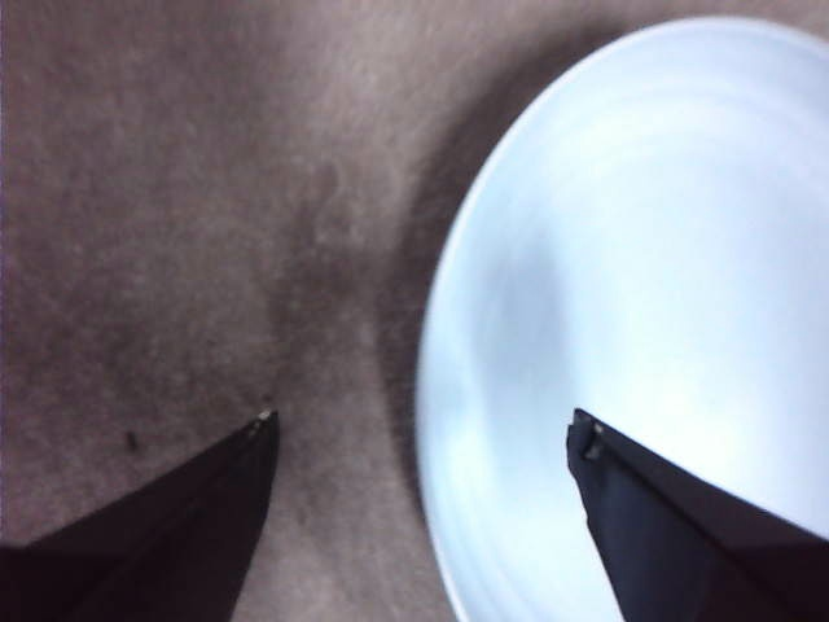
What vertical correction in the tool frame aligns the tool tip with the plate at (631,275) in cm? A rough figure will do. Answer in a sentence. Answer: In the gripper's frame, the plate at (631,275) sits relative to its pointing line, up or down, at 2 centimeters up.
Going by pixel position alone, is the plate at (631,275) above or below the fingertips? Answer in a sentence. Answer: In the picture, the plate at (631,275) is above the fingertips.
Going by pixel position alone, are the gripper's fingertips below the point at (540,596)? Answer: No.
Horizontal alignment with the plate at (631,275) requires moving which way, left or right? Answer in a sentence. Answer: The side of the gripper that the plate at (631,275) is on is the right.
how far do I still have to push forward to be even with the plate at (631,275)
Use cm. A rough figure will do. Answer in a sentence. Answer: Moving straight along its axis, the tool tip reaches the level of the plate at (631,275) after 4 centimeters.
